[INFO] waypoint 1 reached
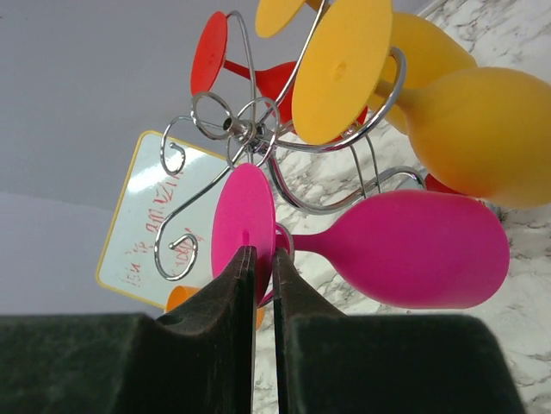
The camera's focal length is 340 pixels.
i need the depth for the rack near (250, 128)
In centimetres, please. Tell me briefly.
It's 23.2 centimetres away.
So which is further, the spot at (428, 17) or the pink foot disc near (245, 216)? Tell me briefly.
That's the spot at (428, 17).
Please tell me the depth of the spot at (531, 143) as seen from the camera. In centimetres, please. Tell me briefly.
The depth is 18.0 centimetres.
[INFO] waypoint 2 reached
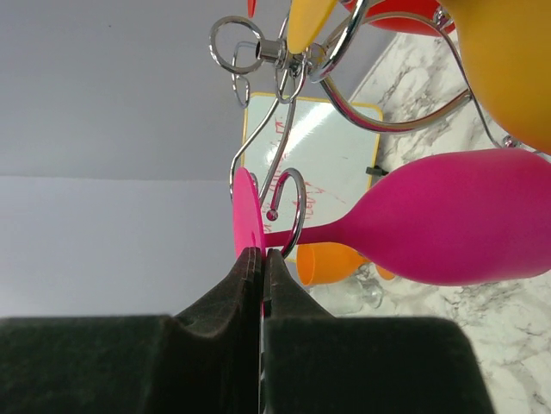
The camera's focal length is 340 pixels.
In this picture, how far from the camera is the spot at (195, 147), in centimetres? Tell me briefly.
It's about 89.7 centimetres away.
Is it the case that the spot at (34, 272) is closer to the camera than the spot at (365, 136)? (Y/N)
N
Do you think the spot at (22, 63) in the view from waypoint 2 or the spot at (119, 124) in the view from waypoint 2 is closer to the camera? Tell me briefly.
I'd say the spot at (22, 63) in the view from waypoint 2.
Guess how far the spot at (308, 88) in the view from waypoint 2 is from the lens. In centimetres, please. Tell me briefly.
It's about 74.5 centimetres away.
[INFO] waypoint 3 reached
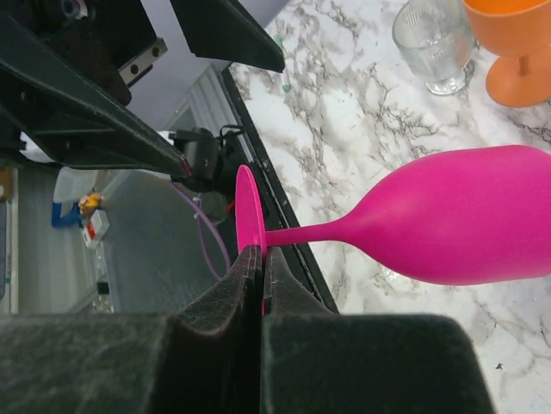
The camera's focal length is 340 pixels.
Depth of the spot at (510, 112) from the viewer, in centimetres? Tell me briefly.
I'd estimate 37.6 centimetres.
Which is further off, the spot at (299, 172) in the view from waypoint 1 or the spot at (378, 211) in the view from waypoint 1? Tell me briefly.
The spot at (299, 172) in the view from waypoint 1 is deeper.
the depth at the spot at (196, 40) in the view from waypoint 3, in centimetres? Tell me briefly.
It's 21.5 centimetres away.
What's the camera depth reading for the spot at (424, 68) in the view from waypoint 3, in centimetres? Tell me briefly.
36.6 centimetres or so.
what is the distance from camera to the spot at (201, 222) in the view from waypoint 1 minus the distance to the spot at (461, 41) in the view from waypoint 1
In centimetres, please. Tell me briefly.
Close to 22.6 centimetres.
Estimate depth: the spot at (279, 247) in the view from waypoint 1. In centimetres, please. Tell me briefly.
Close to 13.7 centimetres.
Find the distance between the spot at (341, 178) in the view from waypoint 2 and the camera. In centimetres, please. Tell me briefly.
Looks like 67.2 centimetres.
